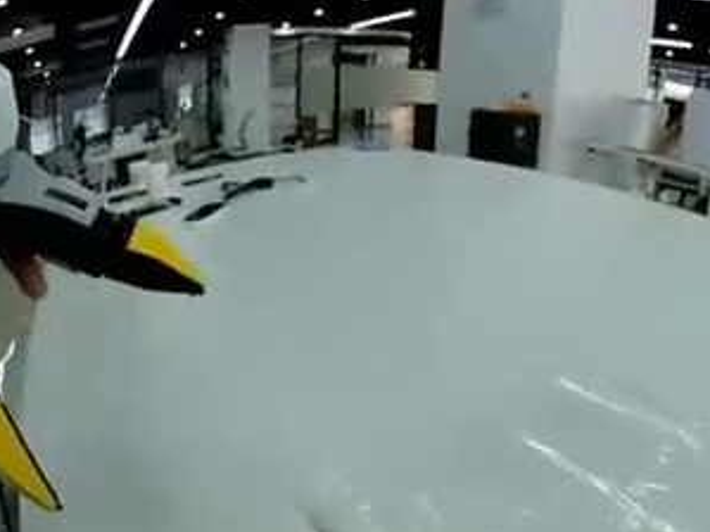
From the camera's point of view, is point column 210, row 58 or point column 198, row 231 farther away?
point column 210, row 58
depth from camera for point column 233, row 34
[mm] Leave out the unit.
6063
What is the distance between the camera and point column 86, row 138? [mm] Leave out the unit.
5649
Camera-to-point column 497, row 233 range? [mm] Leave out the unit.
756
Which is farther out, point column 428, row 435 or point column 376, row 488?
point column 428, row 435
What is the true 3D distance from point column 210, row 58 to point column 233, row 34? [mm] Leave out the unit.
440
